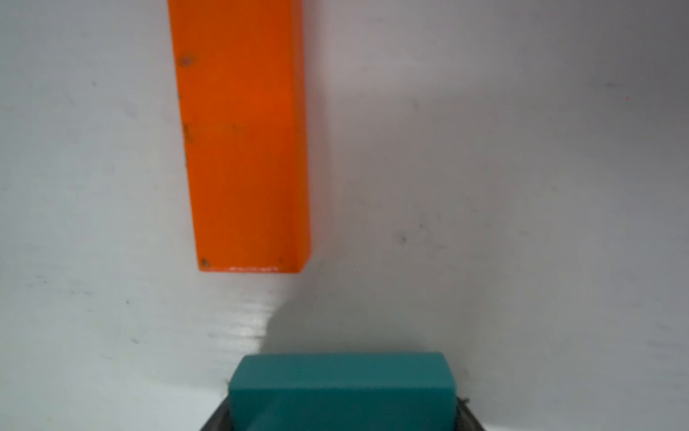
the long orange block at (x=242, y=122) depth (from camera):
7.4 cm
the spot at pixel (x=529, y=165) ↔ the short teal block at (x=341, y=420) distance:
7.9 cm
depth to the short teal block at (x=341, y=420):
7.6 cm
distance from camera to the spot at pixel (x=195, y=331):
9.7 cm
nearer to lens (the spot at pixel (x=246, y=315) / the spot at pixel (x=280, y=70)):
the spot at pixel (x=280, y=70)
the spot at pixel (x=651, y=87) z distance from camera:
7.9 cm
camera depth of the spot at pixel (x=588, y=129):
8.1 cm
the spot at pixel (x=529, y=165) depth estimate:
8.3 cm
